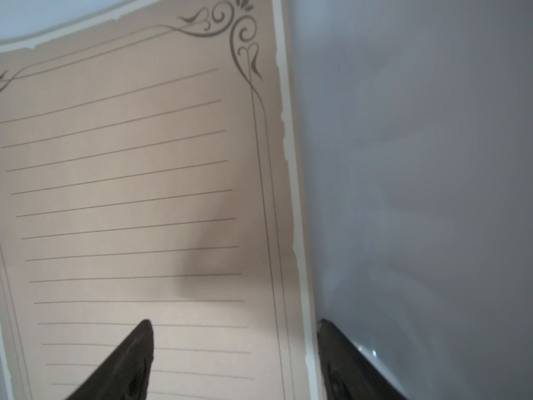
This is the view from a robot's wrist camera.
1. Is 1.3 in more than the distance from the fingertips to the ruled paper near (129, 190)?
no
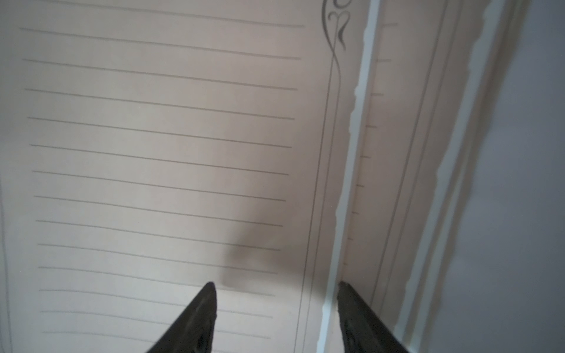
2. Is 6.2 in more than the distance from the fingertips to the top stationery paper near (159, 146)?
yes
